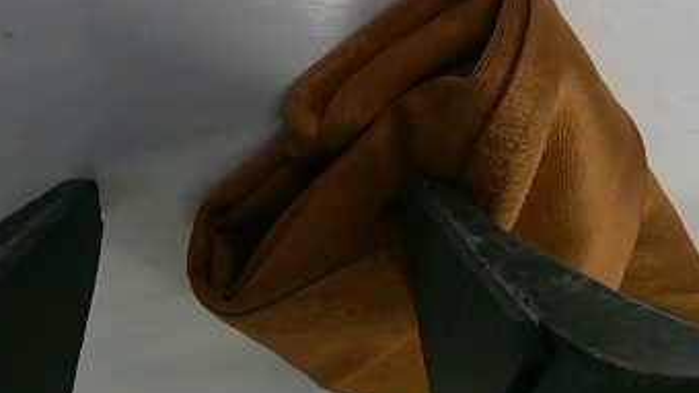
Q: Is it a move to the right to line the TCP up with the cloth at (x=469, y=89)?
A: yes
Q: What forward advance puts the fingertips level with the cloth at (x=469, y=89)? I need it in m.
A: 0.006 m
